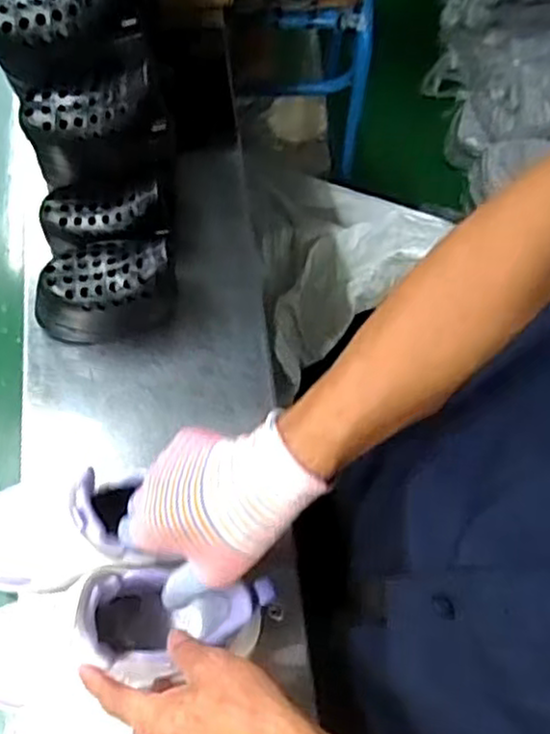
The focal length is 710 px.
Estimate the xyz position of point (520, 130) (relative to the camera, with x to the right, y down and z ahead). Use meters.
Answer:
(0.446, -0.445, 1.495)

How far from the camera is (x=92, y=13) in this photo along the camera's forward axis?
605 millimetres

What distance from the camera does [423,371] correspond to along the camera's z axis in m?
0.405

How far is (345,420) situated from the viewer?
0.413 metres

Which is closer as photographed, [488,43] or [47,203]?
[47,203]

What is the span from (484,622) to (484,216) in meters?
0.201

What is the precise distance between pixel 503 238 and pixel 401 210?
0.772 metres

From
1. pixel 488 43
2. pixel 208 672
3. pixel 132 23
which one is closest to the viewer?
pixel 208 672

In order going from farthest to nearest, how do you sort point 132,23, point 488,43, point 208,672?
point 488,43 → point 132,23 → point 208,672

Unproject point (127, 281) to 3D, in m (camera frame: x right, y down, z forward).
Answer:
(-0.130, -0.072, 0.603)

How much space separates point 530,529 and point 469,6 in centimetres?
168.4

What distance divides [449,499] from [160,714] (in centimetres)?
21.3

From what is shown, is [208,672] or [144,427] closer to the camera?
[208,672]

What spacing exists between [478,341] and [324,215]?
848mm

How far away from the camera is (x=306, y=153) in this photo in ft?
5.021

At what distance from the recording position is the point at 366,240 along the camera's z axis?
1.127 m

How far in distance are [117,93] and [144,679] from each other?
1.558 ft

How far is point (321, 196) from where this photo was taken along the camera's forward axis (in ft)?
3.991

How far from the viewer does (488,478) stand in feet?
1.187

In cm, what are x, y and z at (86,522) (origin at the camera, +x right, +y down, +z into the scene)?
(-12.8, 10.4, 45.5)

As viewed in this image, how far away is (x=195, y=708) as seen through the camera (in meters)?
0.407

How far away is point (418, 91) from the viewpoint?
6.168ft
